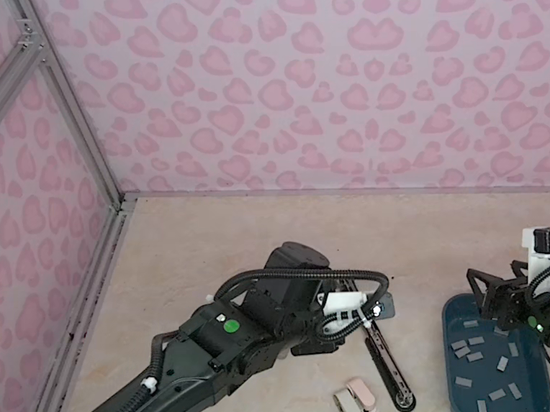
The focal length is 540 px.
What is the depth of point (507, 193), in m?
1.246
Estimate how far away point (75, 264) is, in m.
1.124
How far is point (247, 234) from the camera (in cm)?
116.1
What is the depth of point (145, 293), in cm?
106.7
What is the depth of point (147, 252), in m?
1.138
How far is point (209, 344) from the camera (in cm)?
51.4
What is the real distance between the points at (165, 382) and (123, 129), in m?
0.809
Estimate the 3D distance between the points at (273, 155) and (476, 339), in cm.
58.2
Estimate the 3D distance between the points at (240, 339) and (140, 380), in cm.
9.5
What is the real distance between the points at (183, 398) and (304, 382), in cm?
48.2
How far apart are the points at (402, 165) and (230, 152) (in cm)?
38.7
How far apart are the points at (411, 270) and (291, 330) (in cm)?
52.4
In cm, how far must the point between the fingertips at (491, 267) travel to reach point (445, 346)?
18.2
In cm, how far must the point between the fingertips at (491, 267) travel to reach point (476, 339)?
22.0
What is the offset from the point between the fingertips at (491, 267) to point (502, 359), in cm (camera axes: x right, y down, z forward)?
6.1, 17.2, 14.9
